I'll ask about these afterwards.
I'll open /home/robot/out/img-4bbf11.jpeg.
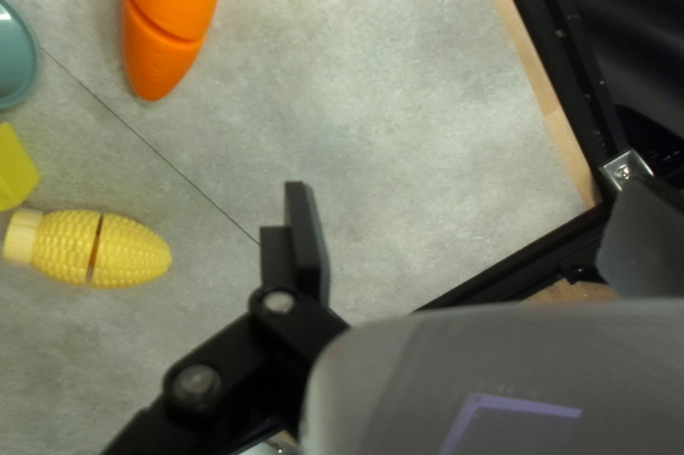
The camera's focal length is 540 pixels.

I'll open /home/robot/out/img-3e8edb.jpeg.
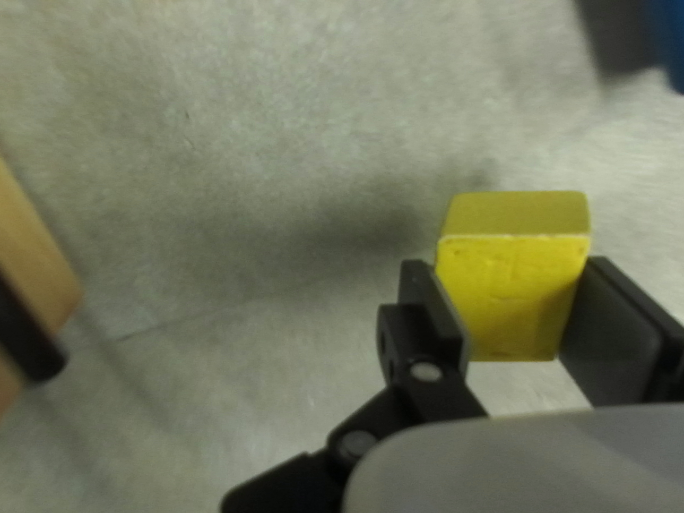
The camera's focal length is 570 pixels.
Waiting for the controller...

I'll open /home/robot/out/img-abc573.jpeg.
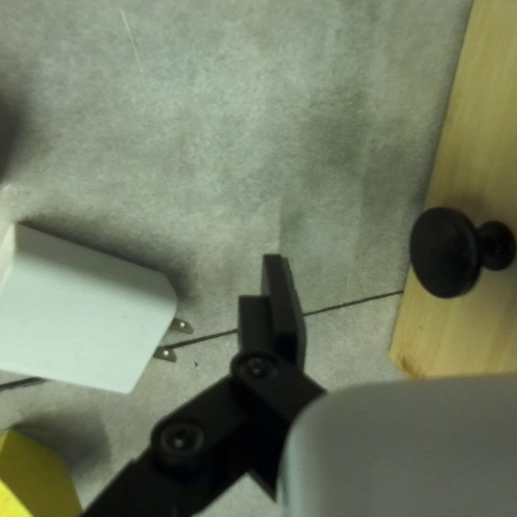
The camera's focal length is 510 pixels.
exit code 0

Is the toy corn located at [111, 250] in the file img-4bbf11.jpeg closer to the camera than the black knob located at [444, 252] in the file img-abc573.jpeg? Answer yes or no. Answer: No.
